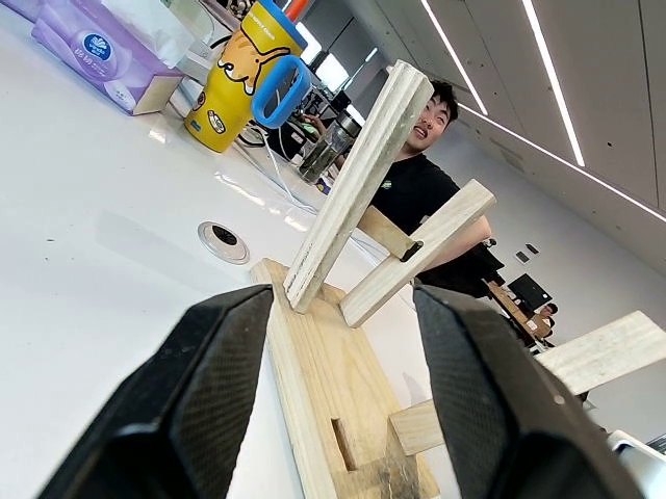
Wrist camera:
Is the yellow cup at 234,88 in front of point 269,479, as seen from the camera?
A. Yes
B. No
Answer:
B
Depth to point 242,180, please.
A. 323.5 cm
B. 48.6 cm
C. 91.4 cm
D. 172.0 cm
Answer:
B
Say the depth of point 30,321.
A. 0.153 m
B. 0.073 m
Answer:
A
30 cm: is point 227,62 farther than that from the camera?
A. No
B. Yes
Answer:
B
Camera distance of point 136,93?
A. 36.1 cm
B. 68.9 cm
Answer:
A
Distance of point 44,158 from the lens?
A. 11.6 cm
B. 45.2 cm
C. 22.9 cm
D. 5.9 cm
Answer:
C
